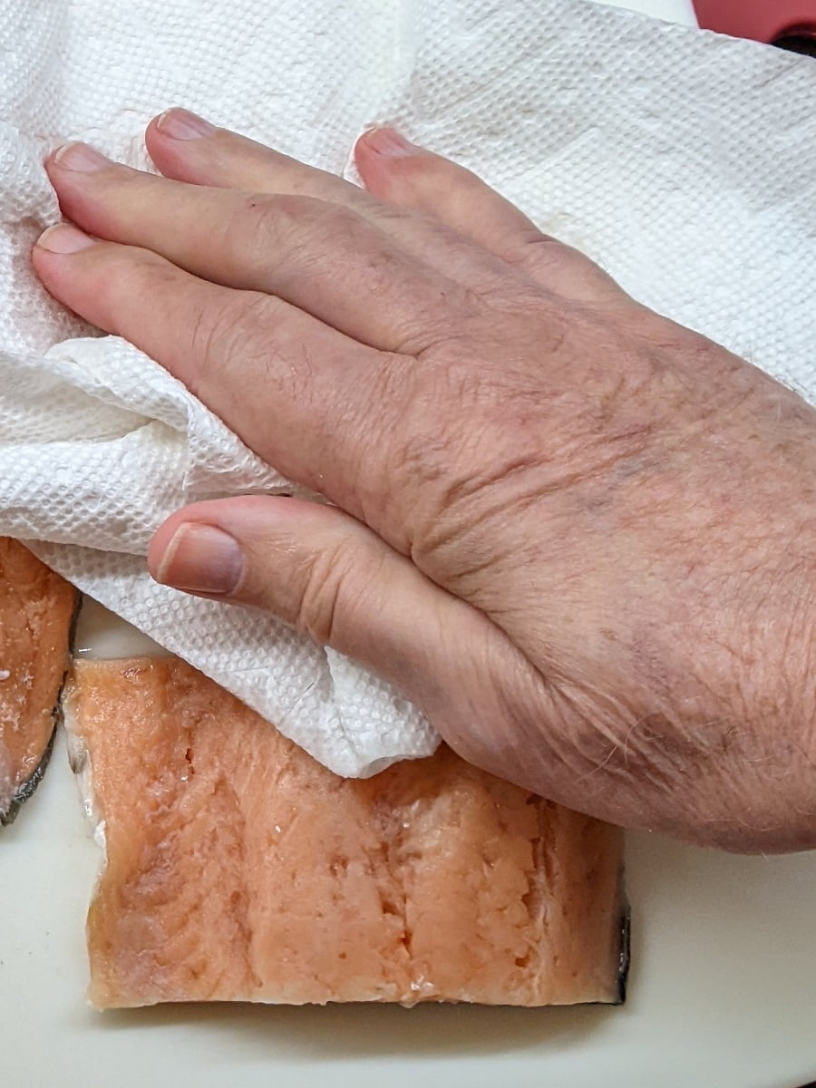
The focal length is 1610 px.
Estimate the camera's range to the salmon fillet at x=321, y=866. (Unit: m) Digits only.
0.316
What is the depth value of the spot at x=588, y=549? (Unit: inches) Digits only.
11.1
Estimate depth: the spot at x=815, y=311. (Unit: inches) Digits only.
13.1
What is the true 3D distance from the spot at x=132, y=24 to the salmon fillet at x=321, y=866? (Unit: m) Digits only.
0.178
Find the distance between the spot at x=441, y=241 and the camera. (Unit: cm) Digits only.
31.8
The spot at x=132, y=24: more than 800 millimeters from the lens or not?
No.
